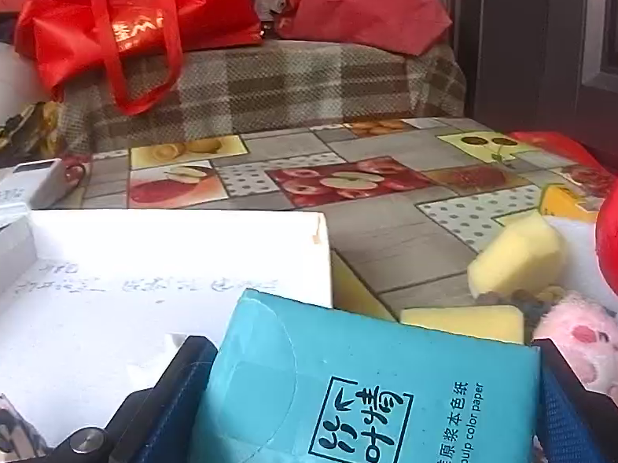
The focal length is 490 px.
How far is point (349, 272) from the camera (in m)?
0.352
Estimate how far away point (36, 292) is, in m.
0.289
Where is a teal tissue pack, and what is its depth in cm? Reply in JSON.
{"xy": [349, 427], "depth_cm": 9.0}
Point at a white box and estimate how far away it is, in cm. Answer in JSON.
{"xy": [57, 317], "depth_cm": 26.8}
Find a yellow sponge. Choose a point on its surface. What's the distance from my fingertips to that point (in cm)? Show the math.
Where the fingertips would meet: pixel (365, 352), depth ≈ 13.1 cm
Yellow sponge: pixel (524, 256), depth ≈ 27.4 cm
Forward = object depth - fingertip depth = 27.4 - 13.1 = 14.3 cm
Right of the fingertips ≈ 9.3 cm
Down from the fingertips ≈ -1.7 cm
Straight-line distance = √(forward² + right² + down²) = √(14.3² + 9.3² + (-1.7)²) = 17.1 cm
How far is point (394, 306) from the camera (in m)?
0.313
